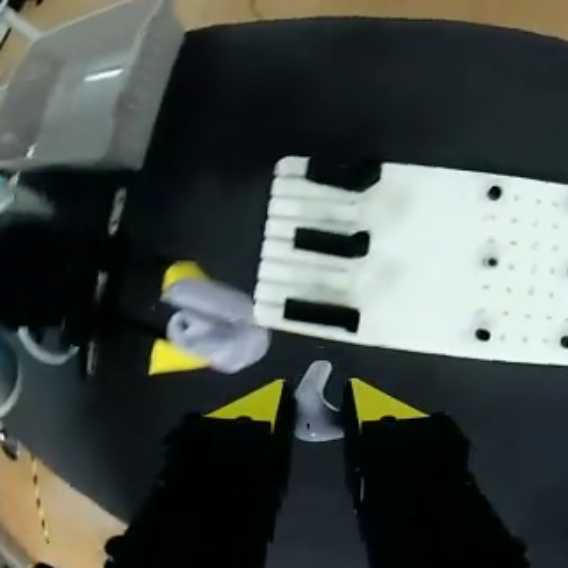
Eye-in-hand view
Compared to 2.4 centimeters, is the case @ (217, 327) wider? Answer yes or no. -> yes
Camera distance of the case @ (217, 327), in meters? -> 0.175 meters
